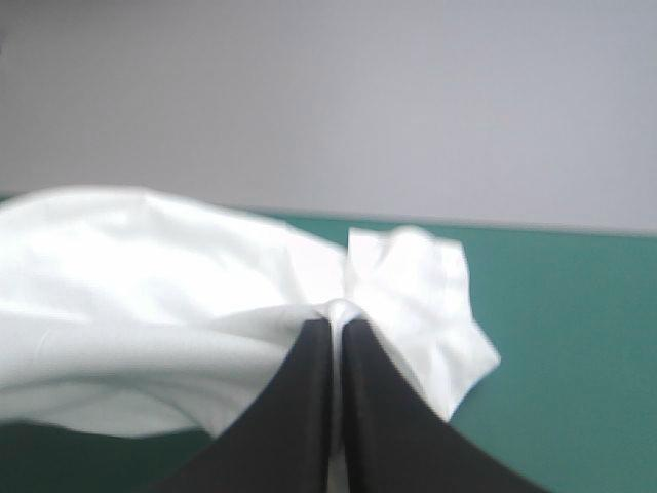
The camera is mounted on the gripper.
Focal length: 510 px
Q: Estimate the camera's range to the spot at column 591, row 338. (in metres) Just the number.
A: 0.40
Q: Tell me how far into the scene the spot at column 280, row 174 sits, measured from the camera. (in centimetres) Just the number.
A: 50
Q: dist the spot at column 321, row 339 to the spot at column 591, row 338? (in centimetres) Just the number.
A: 36
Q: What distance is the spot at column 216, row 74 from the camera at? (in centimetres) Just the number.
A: 58
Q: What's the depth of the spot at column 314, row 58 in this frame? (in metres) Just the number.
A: 0.59
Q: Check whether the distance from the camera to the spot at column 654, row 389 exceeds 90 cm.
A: No
